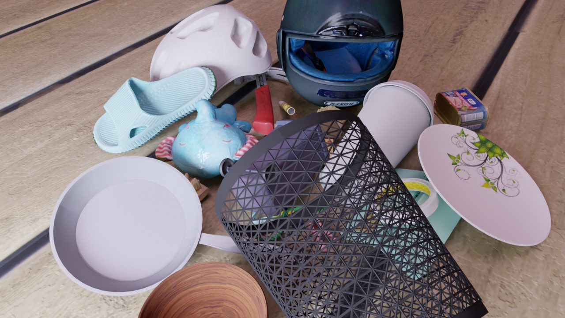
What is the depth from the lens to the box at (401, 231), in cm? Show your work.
Edges: (343, 192), (440, 251)
Actual size across the view ≈ 17.2 cm
Apparent size = √((440 - 343)² + (251 - 192)²) = 114 px
Focal length ≈ 410 px
Distance from the camera = focal length × actual size / apparent size = 410 × 17.2 / 114 = 61.9 cm
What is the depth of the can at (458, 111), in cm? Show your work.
Edges: (433, 109), (487, 109)
Actual size across the view ≈ 10.6 cm
Apparent size = 487 - 433 = 54 px
Distance from the camera = focal length × actual size / apparent size = 410 × 10.6 / 54 = 80.5 cm
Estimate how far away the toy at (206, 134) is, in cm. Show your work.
Edges: (176, 166), (236, 111)
Actual size across the view ≈ 14.3 cm
Apparent size = √((236 - 176)² + (166 - 111)²) = 81 px
Distance from the camera = focal length × actual size / apparent size = 410 × 14.3 / 81 = 72.4 cm
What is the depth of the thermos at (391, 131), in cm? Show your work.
Edges: (413, 84), (325, 190)
Actual size across the view ≈ 23.2 cm
Apparent size = √((413 - 325)² + (190 - 84)²) = 138 px
Distance from the camera = focal length × actual size / apparent size = 410 × 23.2 / 138 = 68.9 cm
